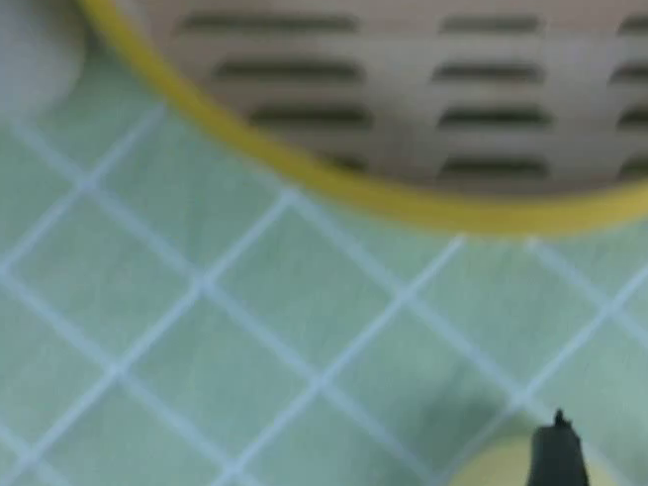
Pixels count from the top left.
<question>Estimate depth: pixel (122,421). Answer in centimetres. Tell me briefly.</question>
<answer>Roughly 29.2 cm.</answer>
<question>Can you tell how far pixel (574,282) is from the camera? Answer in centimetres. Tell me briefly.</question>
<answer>It's roughly 27.2 cm from the lens.</answer>
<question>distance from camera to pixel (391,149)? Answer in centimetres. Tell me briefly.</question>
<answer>It's about 24.8 cm away.</answer>
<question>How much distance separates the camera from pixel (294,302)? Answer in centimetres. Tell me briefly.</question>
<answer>Looks like 28.5 cm.</answer>
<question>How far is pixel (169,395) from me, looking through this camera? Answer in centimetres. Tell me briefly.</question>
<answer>29.0 cm from the camera.</answer>
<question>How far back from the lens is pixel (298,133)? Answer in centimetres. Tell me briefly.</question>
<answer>25.2 cm or so.</answer>
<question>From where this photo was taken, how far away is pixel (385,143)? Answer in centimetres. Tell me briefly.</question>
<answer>24.8 cm.</answer>
